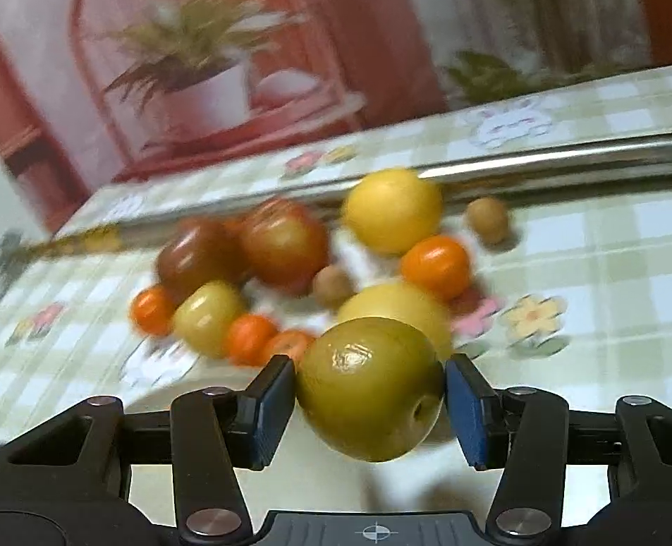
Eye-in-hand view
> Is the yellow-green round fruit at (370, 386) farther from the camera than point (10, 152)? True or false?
false
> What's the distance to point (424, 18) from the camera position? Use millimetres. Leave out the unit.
593
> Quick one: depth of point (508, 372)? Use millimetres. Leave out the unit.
230
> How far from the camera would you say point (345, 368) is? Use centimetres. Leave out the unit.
13.0
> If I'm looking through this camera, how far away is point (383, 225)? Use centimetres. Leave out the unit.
30.3
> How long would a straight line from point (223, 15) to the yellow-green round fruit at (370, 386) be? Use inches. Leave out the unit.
25.6
